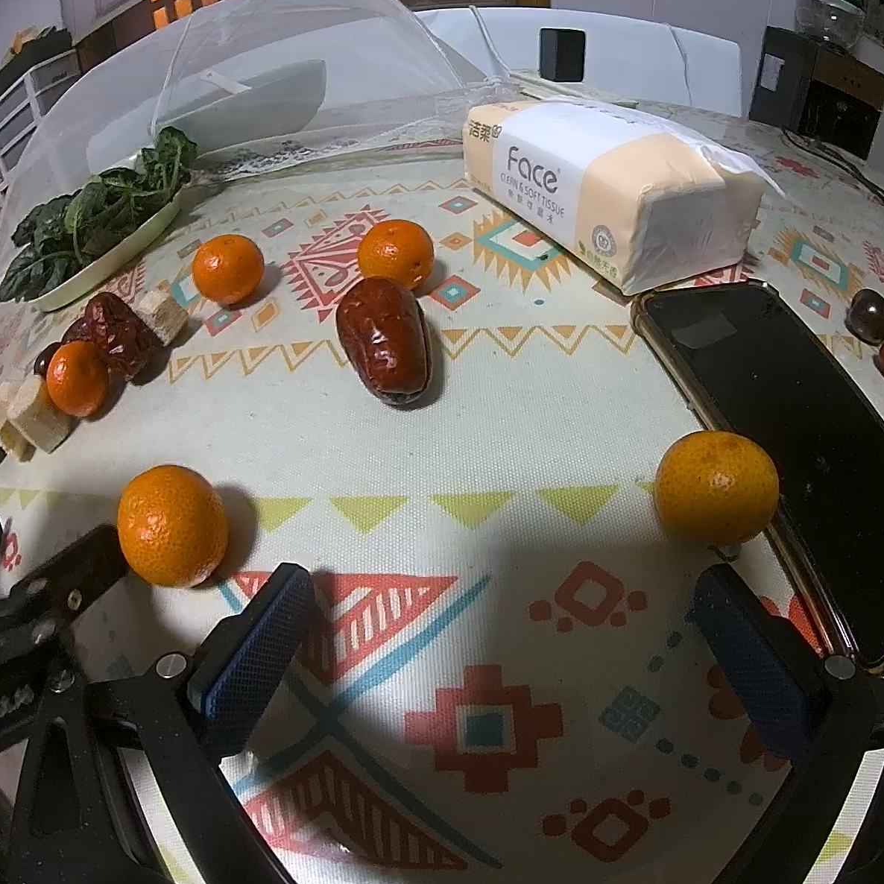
Side to side, the width of the date at x=380, y=316 is about 2.7 centimetres.
From the viewpoint of this photo, the black phone at x=864, y=545 is 10.4 centimetres away.
The Euclidean distance from the black phone at x=864, y=545 to the orange at x=173, y=528 measures 19.6 centimetres.
